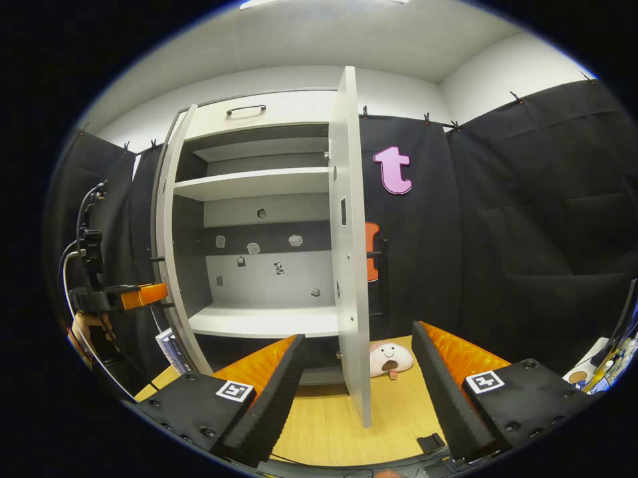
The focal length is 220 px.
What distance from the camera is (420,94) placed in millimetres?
582

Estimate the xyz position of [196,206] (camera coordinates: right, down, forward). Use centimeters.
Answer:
(-20.5, -6.0, 30.6)

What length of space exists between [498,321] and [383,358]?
0.287 metres

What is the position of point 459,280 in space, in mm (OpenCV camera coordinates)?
(327, 112, 412)

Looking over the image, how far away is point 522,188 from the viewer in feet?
0.846

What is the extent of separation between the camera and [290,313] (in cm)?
29.3

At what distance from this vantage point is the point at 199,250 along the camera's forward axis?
0.317 meters

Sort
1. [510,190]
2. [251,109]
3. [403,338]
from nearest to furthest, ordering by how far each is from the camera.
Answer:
[251,109], [510,190], [403,338]

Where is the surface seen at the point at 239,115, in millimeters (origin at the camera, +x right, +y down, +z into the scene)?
(-104, -169, 206)

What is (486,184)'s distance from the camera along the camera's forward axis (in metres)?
0.347

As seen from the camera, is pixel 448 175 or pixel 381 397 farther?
pixel 448 175

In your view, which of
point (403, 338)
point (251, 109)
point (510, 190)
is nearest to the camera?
point (251, 109)

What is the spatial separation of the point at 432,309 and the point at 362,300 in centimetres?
41.4

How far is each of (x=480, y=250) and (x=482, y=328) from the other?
21.7 centimetres

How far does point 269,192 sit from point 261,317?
20.8 cm

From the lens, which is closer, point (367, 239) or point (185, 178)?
point (185, 178)

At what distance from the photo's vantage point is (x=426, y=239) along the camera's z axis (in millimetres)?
420

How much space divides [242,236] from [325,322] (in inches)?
7.99

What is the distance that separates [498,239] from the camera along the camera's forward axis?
0.328 metres

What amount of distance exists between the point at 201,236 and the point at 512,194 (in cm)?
59.1

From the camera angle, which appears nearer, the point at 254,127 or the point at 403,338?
the point at 254,127

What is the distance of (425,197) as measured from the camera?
421 mm

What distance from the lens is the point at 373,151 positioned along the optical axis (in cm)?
42.3
